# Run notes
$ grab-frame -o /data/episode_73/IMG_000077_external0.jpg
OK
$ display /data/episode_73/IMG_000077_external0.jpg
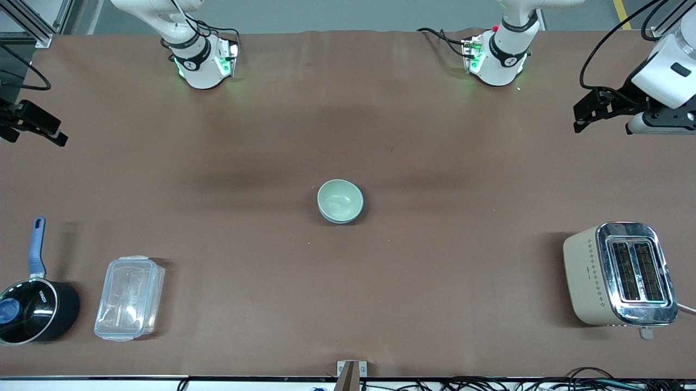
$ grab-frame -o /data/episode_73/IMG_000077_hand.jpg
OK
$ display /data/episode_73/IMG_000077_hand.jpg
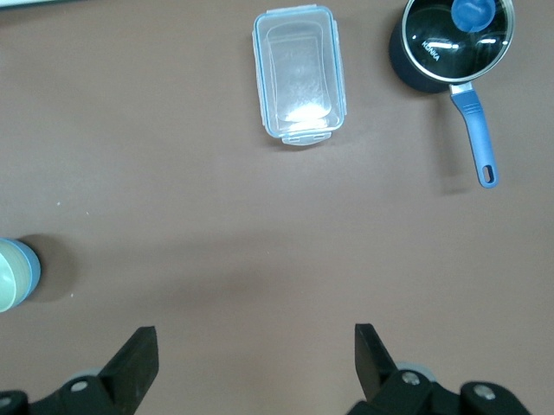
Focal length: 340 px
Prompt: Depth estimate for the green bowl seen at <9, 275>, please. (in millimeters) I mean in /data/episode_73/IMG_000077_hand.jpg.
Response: 571

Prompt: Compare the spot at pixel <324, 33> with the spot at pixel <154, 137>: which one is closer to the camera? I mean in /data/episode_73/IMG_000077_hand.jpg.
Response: spot at pixel <324, 33>

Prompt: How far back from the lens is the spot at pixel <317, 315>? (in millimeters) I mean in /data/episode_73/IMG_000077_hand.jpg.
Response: 647

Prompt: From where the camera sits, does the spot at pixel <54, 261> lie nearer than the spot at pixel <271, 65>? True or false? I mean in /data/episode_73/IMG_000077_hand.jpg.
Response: false

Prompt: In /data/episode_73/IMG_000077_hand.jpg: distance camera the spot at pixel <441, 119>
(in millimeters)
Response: 610

